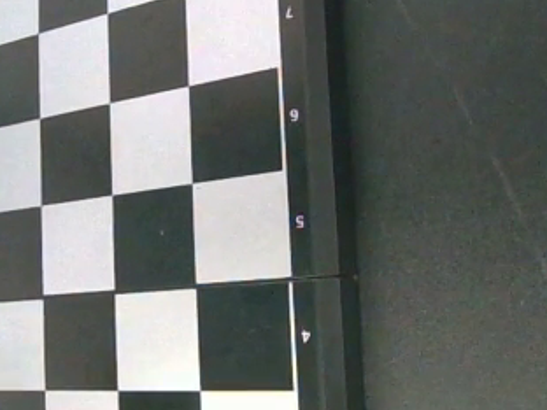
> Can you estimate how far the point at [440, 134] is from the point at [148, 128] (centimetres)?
9.4 cm
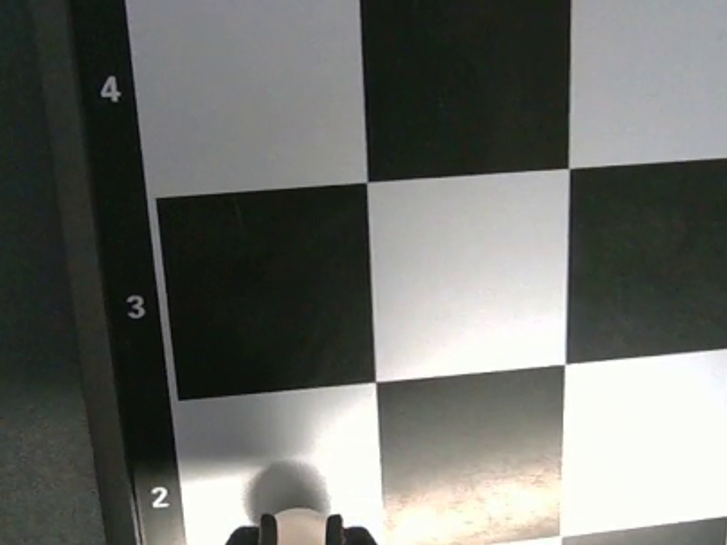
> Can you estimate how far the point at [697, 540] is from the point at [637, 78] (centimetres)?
8.1 cm
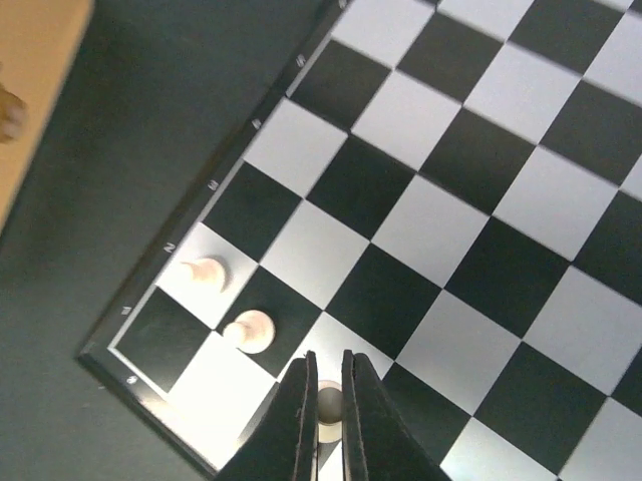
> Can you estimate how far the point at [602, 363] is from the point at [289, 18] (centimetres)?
19.3 cm
